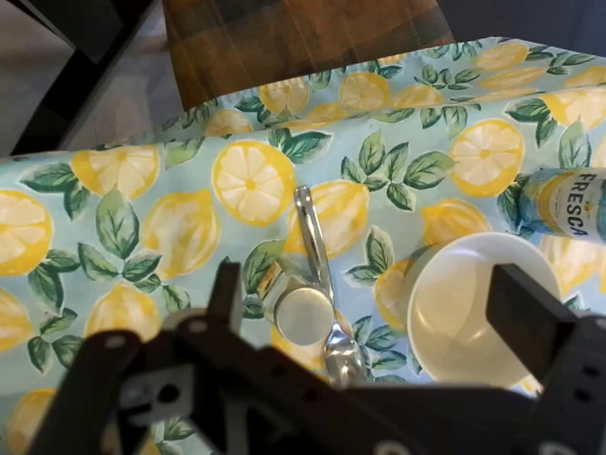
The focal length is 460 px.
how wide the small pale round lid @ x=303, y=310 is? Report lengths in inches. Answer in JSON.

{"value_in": 1.7}

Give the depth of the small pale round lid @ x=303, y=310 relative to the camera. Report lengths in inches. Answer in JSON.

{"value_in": 13.2}

